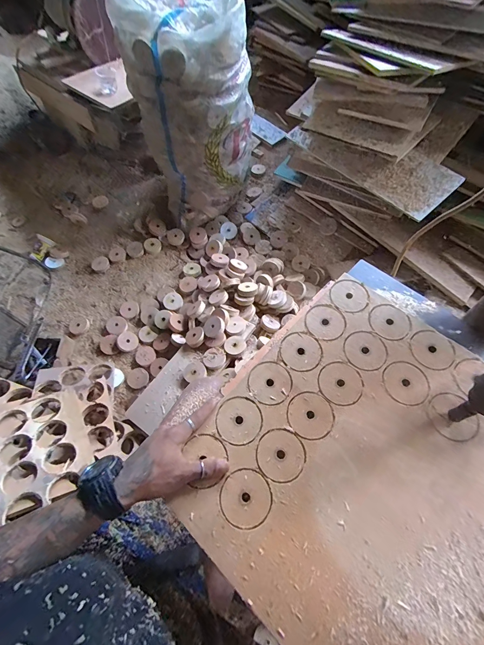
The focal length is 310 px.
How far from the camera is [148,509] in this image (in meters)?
0.50

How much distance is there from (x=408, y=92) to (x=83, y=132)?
1.61 metres

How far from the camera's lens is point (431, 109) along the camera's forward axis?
1.00 m

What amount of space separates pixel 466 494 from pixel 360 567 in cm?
16.3

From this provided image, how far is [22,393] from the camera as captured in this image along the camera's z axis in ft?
2.96

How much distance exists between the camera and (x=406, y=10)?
0.99m

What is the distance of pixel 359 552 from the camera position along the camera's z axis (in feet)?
1.16

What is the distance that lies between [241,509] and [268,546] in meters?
0.05

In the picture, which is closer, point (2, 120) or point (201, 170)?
point (201, 170)

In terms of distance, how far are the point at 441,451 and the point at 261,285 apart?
0.69 metres

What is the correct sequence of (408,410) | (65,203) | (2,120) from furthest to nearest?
(2,120) > (65,203) > (408,410)

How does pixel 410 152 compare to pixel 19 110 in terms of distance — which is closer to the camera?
pixel 410 152

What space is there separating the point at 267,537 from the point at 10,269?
55.57 inches

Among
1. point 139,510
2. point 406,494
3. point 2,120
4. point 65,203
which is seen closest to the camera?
point 406,494

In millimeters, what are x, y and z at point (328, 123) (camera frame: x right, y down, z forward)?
(297, -680, 1045)

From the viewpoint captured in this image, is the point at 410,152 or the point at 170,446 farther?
the point at 410,152

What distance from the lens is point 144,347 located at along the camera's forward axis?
3.309 feet

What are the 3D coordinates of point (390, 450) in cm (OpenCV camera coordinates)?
(19.5, 16.9, 40.3)

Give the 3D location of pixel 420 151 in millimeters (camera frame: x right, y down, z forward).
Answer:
(592, -568, 1014)

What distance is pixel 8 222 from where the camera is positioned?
1409 mm

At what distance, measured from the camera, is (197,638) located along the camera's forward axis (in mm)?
388

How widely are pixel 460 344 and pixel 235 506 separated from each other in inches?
16.78

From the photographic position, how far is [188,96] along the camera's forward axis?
2.798 ft
